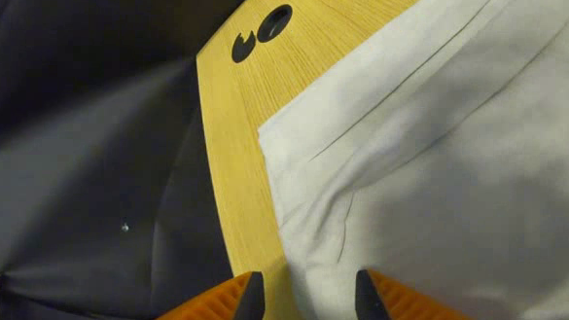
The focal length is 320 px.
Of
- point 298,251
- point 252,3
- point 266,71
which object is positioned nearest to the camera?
point 298,251

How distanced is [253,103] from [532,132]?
0.234m

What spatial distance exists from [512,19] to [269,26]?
0.266 meters

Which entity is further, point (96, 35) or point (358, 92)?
point (96, 35)

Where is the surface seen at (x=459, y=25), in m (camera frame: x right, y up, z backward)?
(0.104, 0.090, -0.148)

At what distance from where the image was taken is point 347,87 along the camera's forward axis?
203 millimetres

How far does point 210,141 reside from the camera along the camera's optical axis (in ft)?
1.063

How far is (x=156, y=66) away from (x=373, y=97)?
383 millimetres

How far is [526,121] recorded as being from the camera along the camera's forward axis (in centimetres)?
11.2

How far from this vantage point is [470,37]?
0.463 feet

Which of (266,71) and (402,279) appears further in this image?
(266,71)

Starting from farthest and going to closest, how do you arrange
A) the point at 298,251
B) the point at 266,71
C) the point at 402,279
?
the point at 266,71 → the point at 298,251 → the point at 402,279

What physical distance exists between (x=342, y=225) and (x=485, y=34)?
5.81 inches

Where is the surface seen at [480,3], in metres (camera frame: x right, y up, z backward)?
(0.119, 0.107, -0.139)

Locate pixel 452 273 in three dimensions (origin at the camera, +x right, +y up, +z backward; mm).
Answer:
(74, -60, -117)

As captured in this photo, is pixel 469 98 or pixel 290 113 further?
pixel 290 113

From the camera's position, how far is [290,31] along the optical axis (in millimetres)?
292

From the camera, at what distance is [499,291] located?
9.9 cm

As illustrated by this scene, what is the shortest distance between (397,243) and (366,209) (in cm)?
2.8

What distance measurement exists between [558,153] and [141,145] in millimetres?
513

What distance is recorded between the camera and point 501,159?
0.117 meters

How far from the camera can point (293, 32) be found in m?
0.286

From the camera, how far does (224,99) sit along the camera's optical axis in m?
0.338
